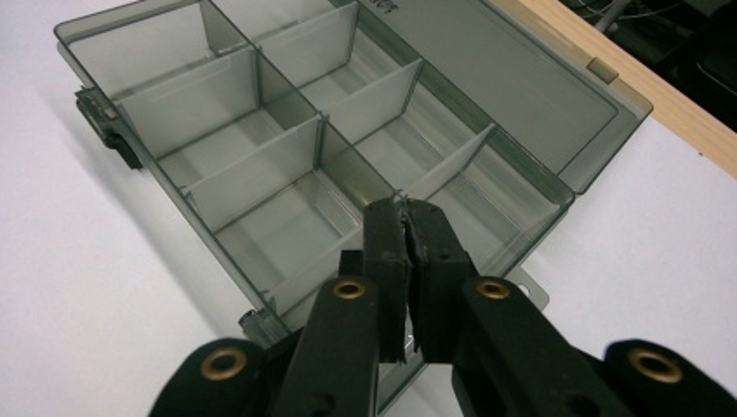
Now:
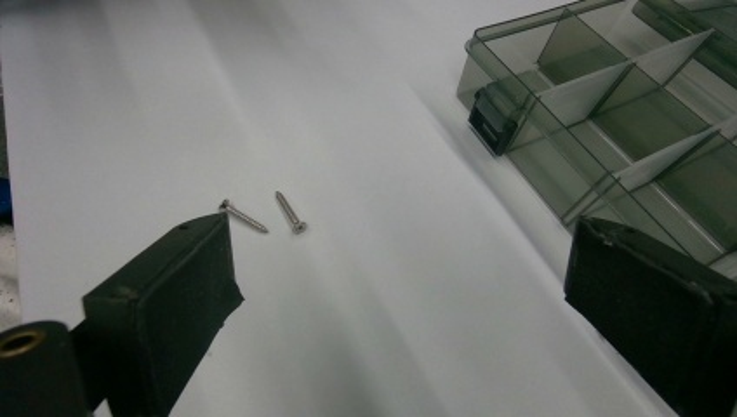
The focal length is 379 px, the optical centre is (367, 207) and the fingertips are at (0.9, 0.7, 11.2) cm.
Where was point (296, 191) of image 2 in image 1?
out of view
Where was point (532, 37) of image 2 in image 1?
[171, 23]
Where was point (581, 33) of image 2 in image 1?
[217, 17]
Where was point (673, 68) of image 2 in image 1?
[346, 42]
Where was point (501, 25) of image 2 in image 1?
[89, 18]
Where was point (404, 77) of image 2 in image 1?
[34, 84]
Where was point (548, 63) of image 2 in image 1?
[219, 48]
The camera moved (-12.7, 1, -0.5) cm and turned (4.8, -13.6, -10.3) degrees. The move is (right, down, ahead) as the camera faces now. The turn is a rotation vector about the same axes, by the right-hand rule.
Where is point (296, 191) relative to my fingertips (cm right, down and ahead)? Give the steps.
In image 1: out of view, so can't triangulate
Estimated depth ~ 18.3 cm
Right of the camera = (x - centre x) * depth / focal length = (296 - 367) * 18.3 / 379 = -3.4 cm
Down from the camera = (y - centre y) * depth / focal length = (191 - 207) * 18.3 / 379 = -0.8 cm
From the fingertips = (right, down, depth) - fingertips = (-3.4, -0.8, 18.3) - (0.9, 0.7, 11.2) = (-4.3, -1.5, 7.1) cm
If I closed now, would that point be between the fingertips? no
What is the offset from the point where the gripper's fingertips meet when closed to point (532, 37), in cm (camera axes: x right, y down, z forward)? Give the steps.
In image 1: (171, 23)
Lens distortion: small
With the camera's turn undone = (171, 23) rotated by (-4.8, 13.6, 10.3) degrees = (307, 52)
Disparity in x = 307 - 532 = -225 px
Pixels from centre = 307 - 367 = -60 px
Depth = (focal length * move right - pixels from centre * move ahead) / disparity = (379 * (-12.7) - (-60) * (-0.5)) / (-225) = (-4813.3 - 30) / (-225) = -4843.3 / (-225) = 21.5 cm
Right of the camera ~ 9.4 cm
Down from the camera ~ -9.8 cm
From the fingertips = (right, down, depth) - fingertips = (9.4, -9.8, 21.5) - (0.9, 0.7, 11.2) = (8.5, -10.5, 10.3) cm
If I closed now, would that point be between the fingertips? no
